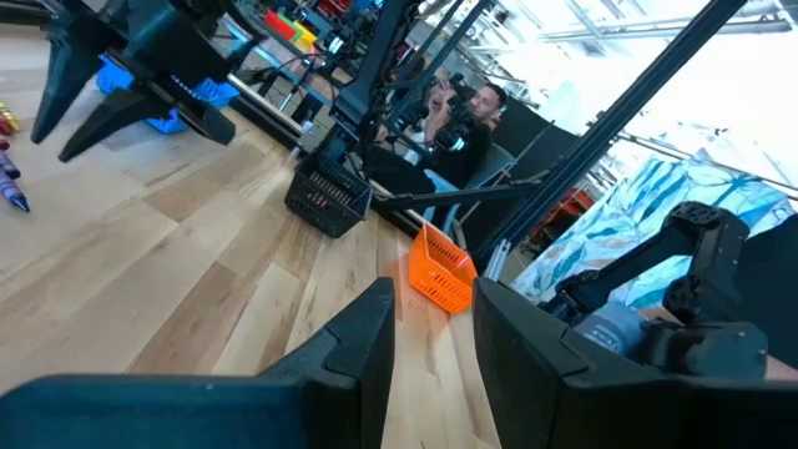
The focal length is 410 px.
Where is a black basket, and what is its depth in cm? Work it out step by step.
Position in the image: (328, 197)
Edge pixels: (296, 173), (362, 220)
Size in the image = √((362 − 296)² + (220 − 173)²) = 81 px
Actual size ≈ 10.4 cm
Distance = focal length × actual size / size in the image = 410 × 10.4 / 81 = 52.6 cm
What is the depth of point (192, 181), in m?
0.44
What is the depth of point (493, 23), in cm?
438.6
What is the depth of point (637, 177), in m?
1.26
